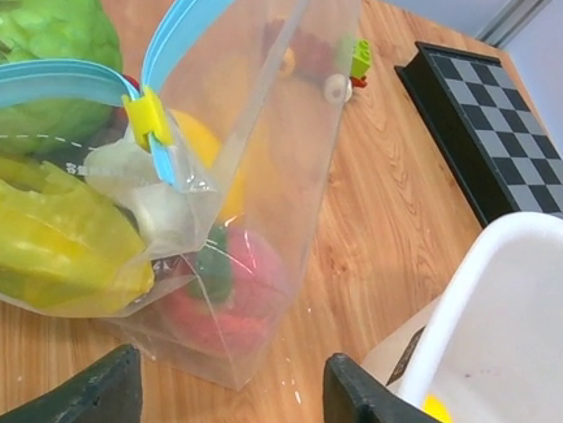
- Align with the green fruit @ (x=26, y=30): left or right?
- left
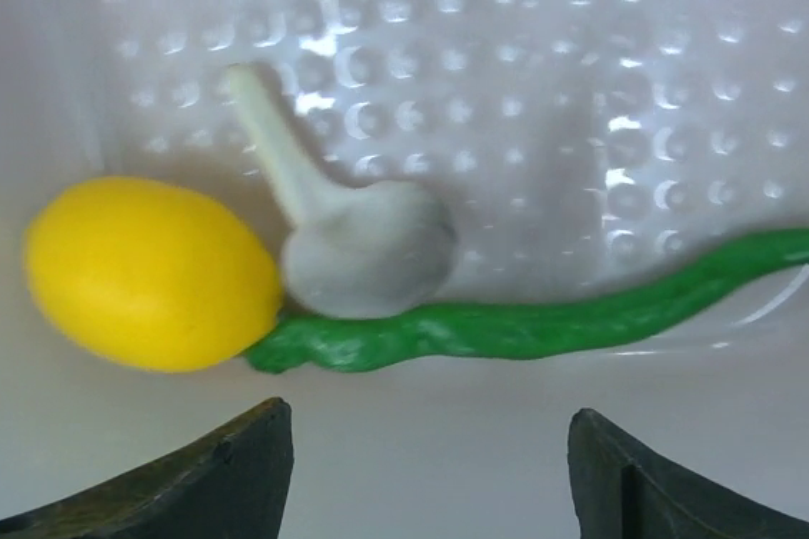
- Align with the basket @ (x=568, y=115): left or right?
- right
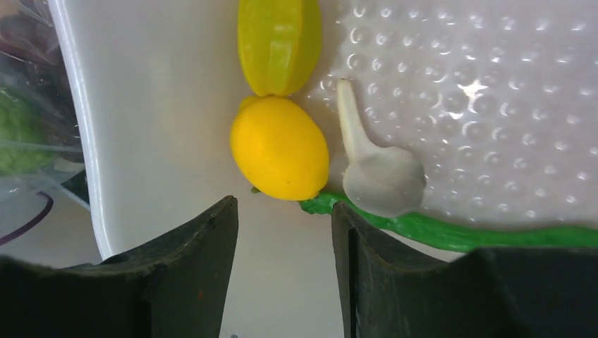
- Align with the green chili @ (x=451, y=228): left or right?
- right
